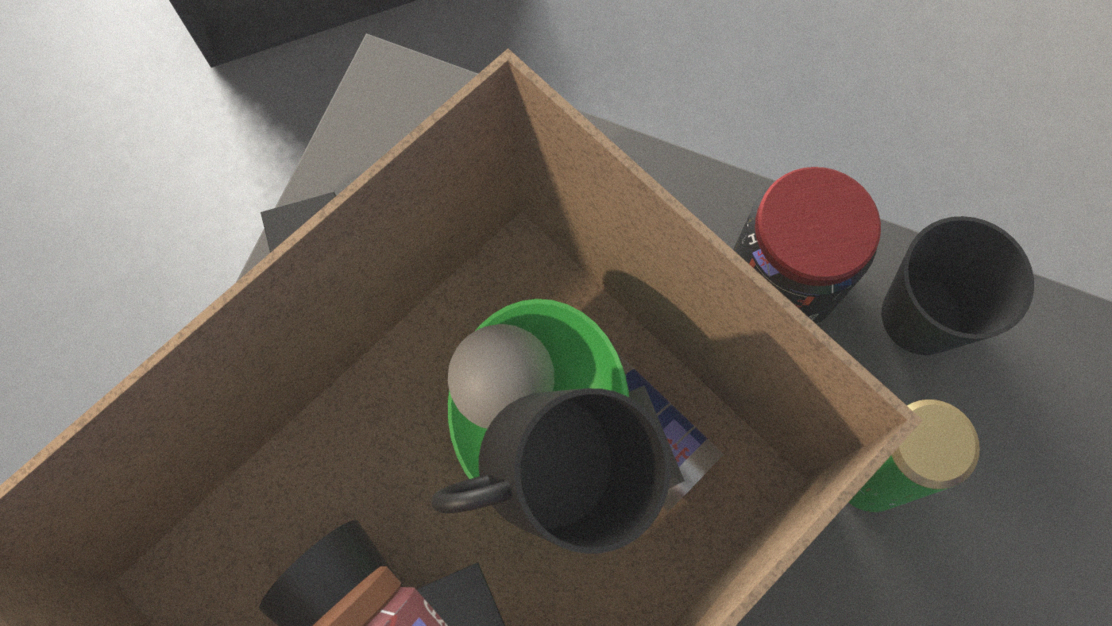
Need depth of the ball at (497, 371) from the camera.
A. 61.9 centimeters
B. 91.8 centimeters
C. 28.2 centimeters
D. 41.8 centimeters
A

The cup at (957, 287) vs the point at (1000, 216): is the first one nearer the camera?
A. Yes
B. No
A

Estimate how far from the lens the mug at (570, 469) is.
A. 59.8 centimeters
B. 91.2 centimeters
A

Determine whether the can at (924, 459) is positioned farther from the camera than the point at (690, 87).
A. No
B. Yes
A

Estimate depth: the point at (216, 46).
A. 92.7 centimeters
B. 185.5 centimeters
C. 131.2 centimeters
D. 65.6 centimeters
B

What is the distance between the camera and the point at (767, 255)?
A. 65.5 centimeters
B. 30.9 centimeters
A

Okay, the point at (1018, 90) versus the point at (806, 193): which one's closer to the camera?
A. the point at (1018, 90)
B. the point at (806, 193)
B

